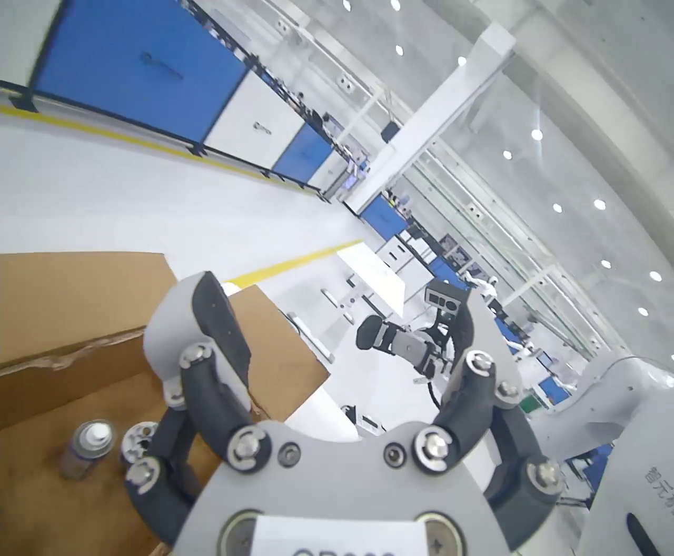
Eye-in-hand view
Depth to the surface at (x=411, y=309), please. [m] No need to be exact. 4.1 metres
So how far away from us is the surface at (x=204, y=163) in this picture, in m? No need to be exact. 2.6 metres
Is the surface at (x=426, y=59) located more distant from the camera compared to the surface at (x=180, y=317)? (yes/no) Yes
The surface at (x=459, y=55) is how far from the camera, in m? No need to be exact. 4.5 metres
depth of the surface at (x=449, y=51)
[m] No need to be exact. 4.6 metres
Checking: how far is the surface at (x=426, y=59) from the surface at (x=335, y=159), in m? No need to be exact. 3.0 metres
